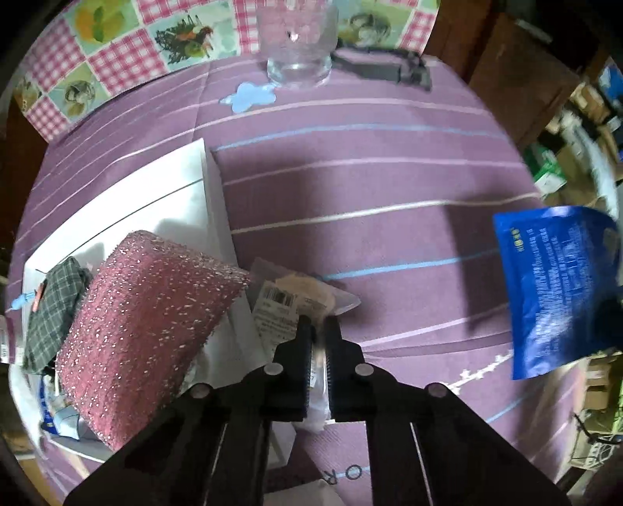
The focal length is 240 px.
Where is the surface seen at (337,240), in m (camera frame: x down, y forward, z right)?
(-0.013, 0.151, 0.013)

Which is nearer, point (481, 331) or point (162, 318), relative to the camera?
point (162, 318)

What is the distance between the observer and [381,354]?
0.129m

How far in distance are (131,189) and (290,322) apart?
0.519 ft

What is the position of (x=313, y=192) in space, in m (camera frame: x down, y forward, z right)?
(-0.048, 0.162, -0.002)

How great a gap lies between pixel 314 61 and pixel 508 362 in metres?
0.321

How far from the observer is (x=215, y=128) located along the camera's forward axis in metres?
0.187

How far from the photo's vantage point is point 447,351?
0.128 m

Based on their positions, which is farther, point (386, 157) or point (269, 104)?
point (269, 104)

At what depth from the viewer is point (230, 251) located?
143mm

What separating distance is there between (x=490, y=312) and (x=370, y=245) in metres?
0.102

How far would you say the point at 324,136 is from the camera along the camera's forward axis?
0.180 meters

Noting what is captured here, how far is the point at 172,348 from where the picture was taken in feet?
0.204

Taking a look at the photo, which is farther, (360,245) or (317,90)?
(317,90)

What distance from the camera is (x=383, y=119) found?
18.9 cm

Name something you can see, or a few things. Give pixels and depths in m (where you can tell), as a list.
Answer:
- green plaid cloth [52, 311]
- barcode label [287, 303]: 0.133 m
- clear glass [298, 43]
- pink sparkly sponge [151, 331]: 0.064 m
- white box [202, 186]

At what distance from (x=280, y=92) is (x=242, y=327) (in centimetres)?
22.7

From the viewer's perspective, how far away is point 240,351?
113mm
